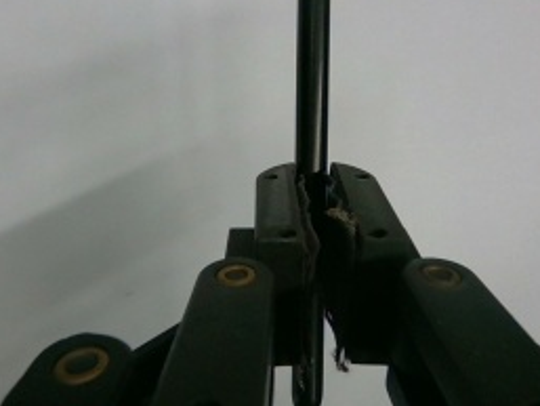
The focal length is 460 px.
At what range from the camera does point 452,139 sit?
0.755 ft

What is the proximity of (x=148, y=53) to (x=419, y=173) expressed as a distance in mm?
136

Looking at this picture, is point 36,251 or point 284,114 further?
point 284,114

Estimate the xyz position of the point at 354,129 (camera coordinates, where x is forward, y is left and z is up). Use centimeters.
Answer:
(21.4, -3.9, 3.5)

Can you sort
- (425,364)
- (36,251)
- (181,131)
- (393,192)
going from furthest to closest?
(393,192), (181,131), (36,251), (425,364)

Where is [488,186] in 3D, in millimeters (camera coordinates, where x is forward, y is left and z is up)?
(231, -111, 9)

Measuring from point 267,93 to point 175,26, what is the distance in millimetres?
50

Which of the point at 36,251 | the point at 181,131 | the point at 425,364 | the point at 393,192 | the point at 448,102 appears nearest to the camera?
the point at 425,364

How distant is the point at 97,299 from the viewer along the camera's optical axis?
168 mm

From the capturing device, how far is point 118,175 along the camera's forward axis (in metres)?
0.178

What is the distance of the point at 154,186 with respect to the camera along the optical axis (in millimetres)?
182

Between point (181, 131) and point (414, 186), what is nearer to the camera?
point (181, 131)

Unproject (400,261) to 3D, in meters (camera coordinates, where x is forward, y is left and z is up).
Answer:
(0.077, -0.022, -0.010)

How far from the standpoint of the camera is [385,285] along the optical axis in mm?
78

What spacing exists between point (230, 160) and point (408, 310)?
0.134 meters

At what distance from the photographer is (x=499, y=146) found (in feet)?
0.782

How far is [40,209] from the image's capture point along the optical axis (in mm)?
168

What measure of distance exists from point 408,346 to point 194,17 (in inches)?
6.93

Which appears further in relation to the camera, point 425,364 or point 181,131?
point 181,131

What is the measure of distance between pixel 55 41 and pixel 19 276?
94 mm

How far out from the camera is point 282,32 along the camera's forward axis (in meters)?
0.213

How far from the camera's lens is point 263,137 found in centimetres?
20.0

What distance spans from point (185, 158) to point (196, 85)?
34mm
